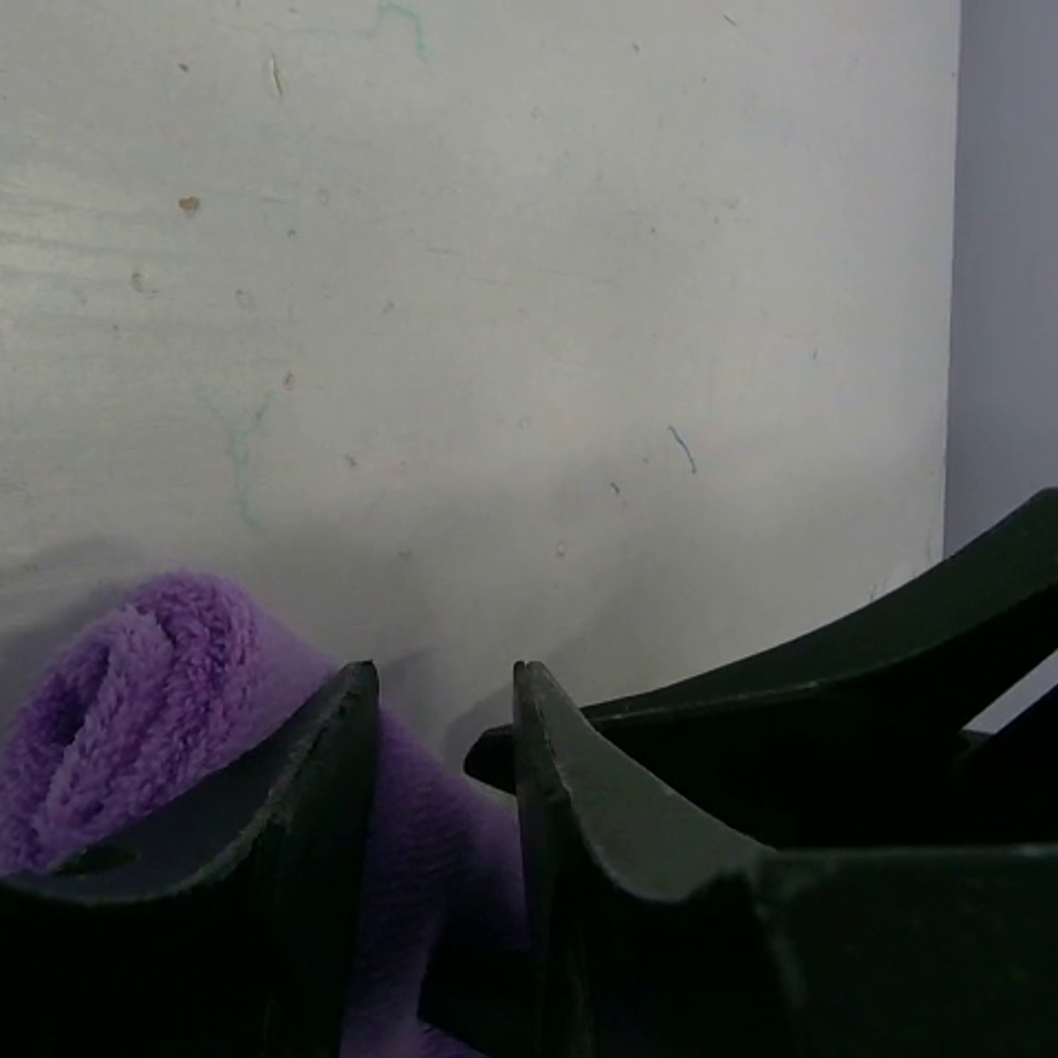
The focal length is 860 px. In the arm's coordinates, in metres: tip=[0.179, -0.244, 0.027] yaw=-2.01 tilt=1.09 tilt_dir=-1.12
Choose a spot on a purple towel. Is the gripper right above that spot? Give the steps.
Purple towel: at (186, 673)
Spot straight below the gripper: (353, 658)
Error right in the image ≈ -0.049 m
Error up in the image ≈ 0.010 m
Image right, in the arm's axes = (cos(yaw), sin(yaw)) = (cos(-2.01), sin(-2.01)) = (-0.425, -0.905)
Image up, in the arm's axes = (-sin(yaw), cos(yaw)) = (0.905, -0.425)
Move = error right * image right + error up * image up = -0.049 * (-0.425, -0.905) + 0.010 * (0.905, -0.425) = (0.030, 0.040) m
Target = tip + move = (0.179, -0.244) + (0.030, 0.040) = (0.209, -0.204) m
Distance to move = sqrt(0.030^2 + 0.040^2) = 0.050 m
Lined up (within 0.02 m)? 0.050 >= 0.02, so no
